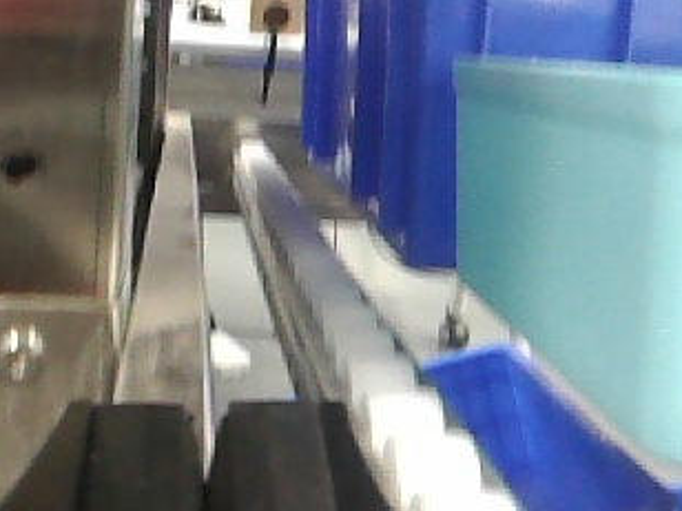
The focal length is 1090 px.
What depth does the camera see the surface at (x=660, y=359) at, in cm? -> 34.0cm
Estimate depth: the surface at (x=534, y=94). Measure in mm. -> 423mm
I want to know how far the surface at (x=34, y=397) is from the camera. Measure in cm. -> 28.6cm
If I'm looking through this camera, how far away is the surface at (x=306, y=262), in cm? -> 49.7cm
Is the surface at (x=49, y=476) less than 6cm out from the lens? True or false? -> False
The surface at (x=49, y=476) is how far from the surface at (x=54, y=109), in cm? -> 17.7cm
